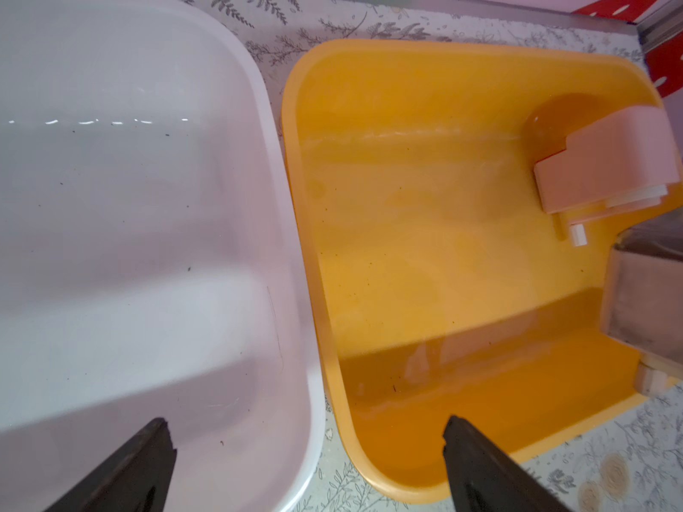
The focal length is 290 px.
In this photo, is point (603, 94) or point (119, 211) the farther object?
point (603, 94)

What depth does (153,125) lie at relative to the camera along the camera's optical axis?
188 mm

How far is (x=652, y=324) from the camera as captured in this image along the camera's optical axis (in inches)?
6.27

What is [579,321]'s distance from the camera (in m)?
0.302

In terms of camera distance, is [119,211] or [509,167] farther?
[509,167]

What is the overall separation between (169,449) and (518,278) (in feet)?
0.969

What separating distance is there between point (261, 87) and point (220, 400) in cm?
17.9

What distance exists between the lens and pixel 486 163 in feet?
0.941

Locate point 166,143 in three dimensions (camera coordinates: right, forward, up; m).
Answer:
(-0.122, 0.189, 0.073)

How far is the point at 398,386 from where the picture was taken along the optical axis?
225mm

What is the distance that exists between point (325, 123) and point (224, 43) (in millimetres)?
88

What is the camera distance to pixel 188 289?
181 mm

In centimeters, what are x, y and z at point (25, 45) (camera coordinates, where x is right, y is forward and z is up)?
(-16.6, 13.7, 10.4)

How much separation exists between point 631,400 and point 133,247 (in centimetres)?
34.7

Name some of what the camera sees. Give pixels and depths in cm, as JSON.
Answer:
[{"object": "white storage box", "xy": [268, 133], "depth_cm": 14.6}]

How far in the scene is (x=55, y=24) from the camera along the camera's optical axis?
133 mm

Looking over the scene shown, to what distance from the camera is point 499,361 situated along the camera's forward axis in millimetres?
262

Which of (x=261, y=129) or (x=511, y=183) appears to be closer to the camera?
(x=261, y=129)
